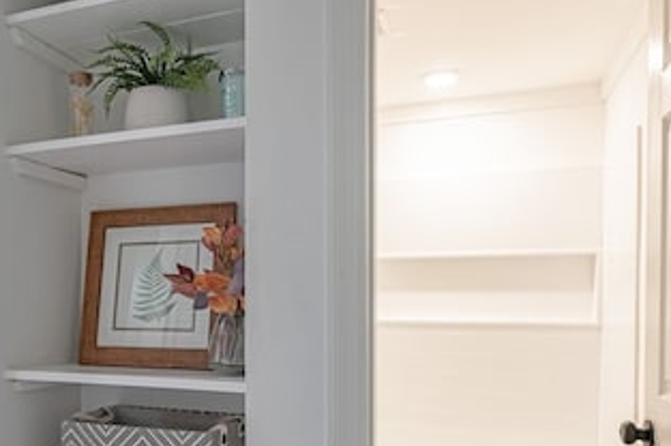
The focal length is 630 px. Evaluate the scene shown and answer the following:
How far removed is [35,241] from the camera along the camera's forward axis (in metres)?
1.42

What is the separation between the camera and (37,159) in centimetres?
140

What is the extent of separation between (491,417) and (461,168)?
4.29 feet

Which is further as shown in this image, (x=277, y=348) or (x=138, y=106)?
(x=138, y=106)

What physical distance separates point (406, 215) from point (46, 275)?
7.91ft

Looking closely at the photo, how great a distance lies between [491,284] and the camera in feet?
11.5

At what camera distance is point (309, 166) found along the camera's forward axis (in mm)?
1146

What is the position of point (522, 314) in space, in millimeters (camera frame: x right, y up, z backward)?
(927, -484, -3447)

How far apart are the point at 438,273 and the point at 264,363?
8.31ft

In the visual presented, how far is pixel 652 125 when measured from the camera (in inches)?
69.2

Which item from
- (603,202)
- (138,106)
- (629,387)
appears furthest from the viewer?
(603,202)

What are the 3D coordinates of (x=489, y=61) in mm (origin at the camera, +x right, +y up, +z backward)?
(651, 696, -3126)

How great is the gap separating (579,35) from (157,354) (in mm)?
2265

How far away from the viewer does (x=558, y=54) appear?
310cm

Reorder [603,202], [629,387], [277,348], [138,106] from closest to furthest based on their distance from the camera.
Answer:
[277,348] → [138,106] → [629,387] → [603,202]

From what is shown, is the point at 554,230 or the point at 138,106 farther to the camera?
the point at 554,230

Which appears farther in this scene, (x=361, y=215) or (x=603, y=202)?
(x=603, y=202)

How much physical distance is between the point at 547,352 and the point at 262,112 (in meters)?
2.64

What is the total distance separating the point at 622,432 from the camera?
1.67m

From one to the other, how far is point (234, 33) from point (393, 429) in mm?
2599

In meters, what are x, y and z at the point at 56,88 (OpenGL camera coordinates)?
(-0.70, 0.34, -1.56)

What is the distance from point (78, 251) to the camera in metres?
1.57

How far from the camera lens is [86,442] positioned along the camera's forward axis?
1.26 metres
